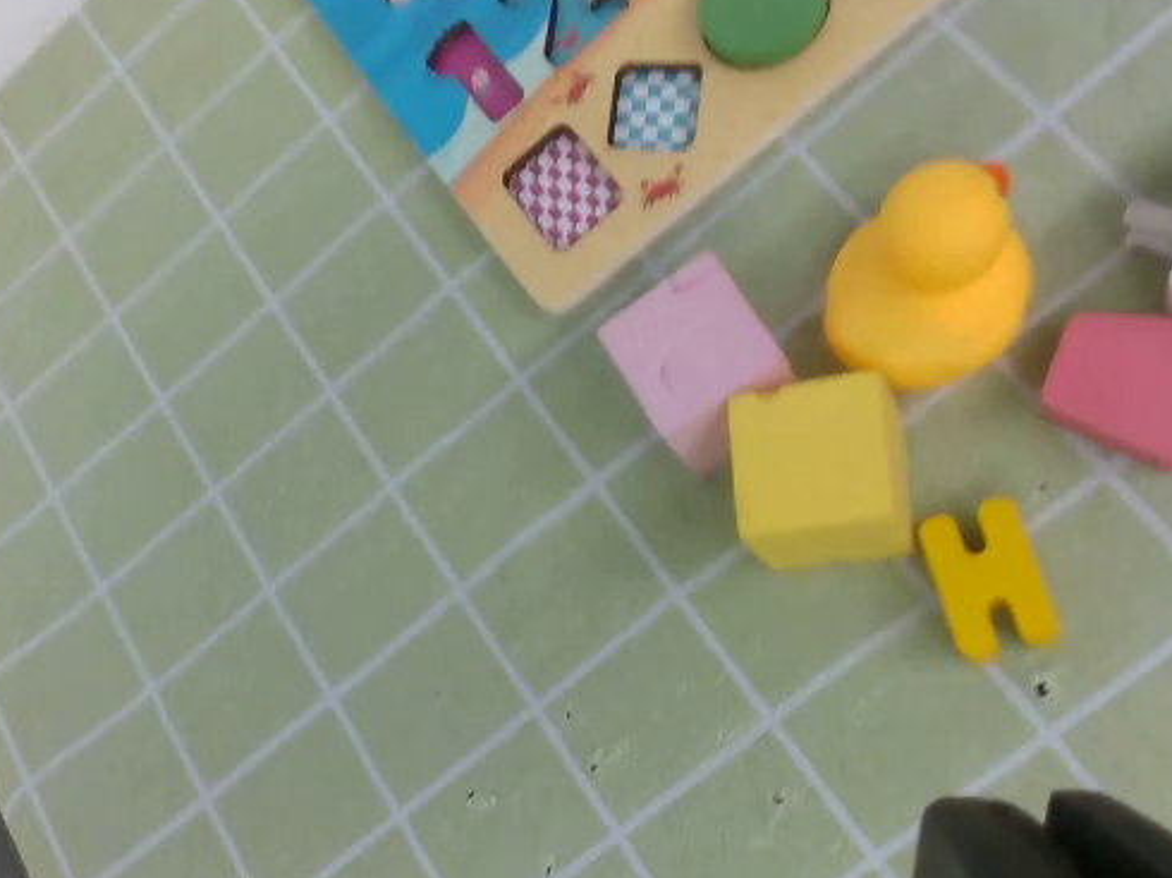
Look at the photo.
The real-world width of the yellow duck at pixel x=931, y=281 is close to 4.6 cm.
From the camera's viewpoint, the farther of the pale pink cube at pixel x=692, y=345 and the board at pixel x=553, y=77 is the board.
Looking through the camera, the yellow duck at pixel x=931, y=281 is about 33.0 cm away.
